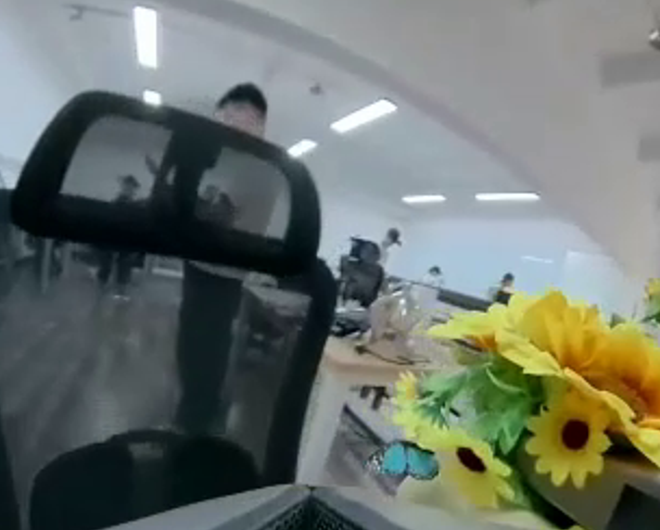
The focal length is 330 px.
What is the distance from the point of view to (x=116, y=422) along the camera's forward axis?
0.903ft

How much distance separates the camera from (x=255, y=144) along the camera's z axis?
0.36 m

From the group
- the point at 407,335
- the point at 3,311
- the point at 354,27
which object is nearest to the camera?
the point at 3,311

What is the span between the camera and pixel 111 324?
280 millimetres

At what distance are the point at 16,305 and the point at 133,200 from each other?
5.91 inches

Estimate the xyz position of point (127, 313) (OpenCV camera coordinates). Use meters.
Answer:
(-0.203, 0.043, 0.290)

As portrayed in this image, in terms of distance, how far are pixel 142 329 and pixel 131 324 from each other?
0.040 feet

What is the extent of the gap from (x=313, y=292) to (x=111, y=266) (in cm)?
23.7

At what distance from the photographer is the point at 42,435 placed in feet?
0.75

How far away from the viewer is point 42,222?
23.8 centimetres

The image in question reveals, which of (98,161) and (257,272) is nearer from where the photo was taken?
(98,161)

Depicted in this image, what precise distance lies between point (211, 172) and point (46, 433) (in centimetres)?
32.0

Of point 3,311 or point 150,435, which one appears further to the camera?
point 150,435

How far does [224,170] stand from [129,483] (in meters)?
0.36

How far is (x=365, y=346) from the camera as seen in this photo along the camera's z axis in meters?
1.03

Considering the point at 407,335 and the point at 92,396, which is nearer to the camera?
the point at 92,396

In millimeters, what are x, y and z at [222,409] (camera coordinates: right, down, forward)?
(-126, 168, 346)

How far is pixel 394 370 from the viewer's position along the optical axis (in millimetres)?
856

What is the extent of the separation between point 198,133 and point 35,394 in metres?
0.31

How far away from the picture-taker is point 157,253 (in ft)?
1.00

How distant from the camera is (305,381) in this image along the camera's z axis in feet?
1.34

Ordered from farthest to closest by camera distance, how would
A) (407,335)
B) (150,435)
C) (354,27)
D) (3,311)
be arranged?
(354,27) > (407,335) > (150,435) > (3,311)

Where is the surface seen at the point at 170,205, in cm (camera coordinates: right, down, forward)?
(-15.6, -6.3, 30.7)
